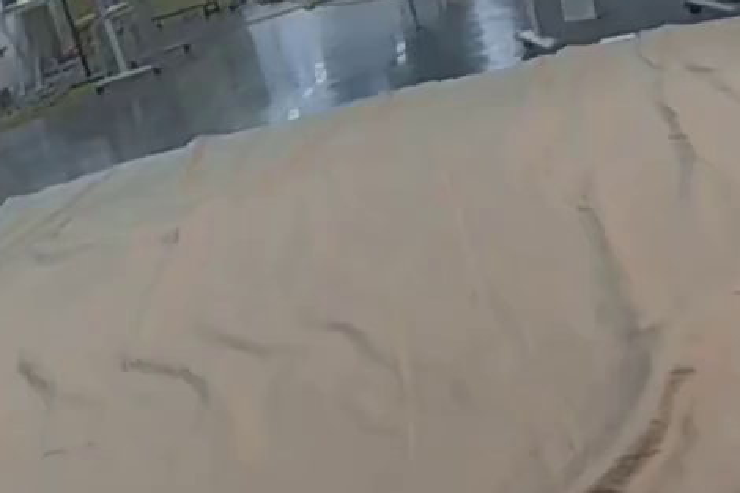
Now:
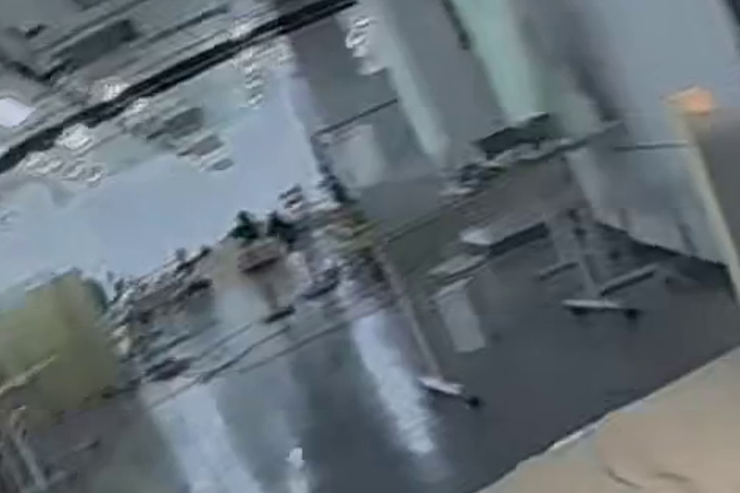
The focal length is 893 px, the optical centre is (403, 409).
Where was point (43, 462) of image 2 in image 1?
[131, 56]
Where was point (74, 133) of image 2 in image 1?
out of view
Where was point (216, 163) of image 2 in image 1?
out of view
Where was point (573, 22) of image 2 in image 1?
out of view
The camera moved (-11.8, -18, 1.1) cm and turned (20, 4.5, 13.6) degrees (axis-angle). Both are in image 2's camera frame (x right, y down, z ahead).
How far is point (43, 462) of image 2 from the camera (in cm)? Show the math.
In image 1: (131, 56)
Lens distortion: too large to triangulate
Depth ≈ 571.6 cm
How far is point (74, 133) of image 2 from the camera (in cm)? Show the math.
In image 1: out of view, so can't triangulate
Depth ≈ 719.6 cm
